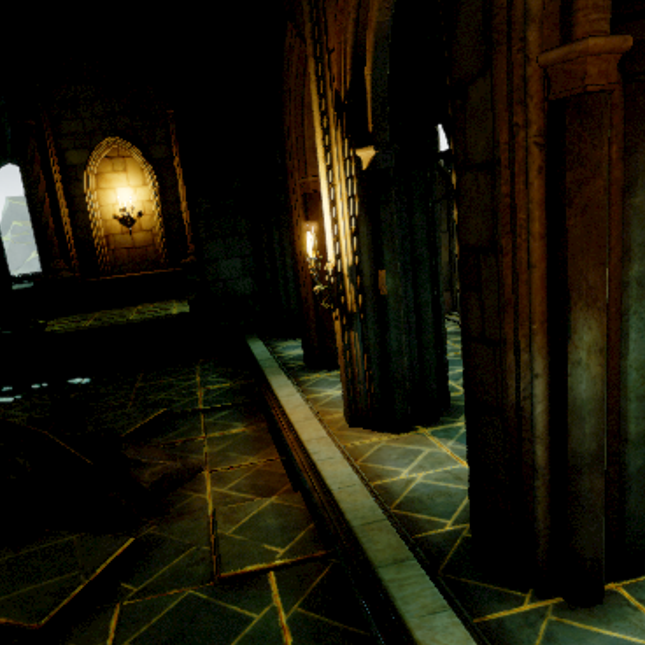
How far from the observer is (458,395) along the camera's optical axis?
7.16 metres

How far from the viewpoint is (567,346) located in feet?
9.73

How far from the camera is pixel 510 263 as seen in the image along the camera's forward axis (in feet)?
10.2

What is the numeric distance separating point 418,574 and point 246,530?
6.03ft

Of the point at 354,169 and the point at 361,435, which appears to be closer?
the point at 354,169

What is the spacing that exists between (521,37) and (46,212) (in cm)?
1601

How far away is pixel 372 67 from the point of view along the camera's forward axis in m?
5.36

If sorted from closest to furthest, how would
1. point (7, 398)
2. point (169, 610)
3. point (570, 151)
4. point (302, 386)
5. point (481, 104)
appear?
1. point (570, 151)
2. point (481, 104)
3. point (169, 610)
4. point (302, 386)
5. point (7, 398)

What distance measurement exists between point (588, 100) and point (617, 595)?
8.99 feet

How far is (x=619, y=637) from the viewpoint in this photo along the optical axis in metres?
2.95

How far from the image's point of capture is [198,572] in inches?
169

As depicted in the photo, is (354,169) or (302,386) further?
(302,386)

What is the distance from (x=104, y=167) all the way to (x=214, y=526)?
1460 centimetres

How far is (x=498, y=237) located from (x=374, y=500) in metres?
2.41

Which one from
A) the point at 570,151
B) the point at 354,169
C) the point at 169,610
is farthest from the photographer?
the point at 354,169

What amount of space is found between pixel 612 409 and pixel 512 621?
133 cm

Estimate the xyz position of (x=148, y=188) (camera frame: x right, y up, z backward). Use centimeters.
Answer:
(-533, 402, -1716)

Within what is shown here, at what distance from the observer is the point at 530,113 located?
2828mm

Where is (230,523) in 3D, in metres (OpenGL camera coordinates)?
(-0.83, -1.80, -4.88)

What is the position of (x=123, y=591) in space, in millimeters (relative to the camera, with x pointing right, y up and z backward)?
(-1528, -2067, -4128)

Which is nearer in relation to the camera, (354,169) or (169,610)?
(169,610)

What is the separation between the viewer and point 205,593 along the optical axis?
404 centimetres

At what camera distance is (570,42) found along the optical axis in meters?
2.66
